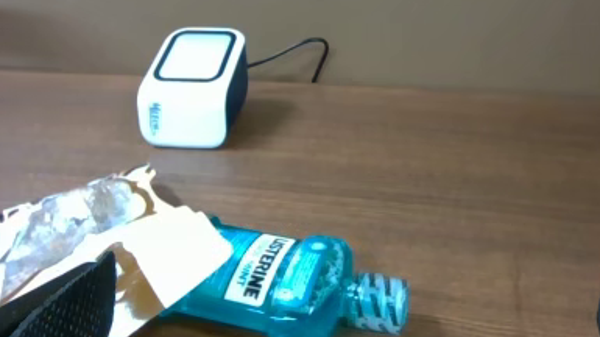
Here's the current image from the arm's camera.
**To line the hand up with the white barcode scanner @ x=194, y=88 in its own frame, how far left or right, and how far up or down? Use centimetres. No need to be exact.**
It's 16 centimetres left and 12 centimetres down in the gripper's frame.

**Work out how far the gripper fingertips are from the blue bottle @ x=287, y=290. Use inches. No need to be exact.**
Close to 8 inches.

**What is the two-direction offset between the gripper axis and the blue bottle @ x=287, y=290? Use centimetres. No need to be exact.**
The alignment correction needed for the blue bottle @ x=287, y=290 in gripper coordinates is 4 centimetres left and 14 centimetres down.

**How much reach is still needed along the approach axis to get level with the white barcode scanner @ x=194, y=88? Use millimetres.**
373 millimetres along the approach axis.

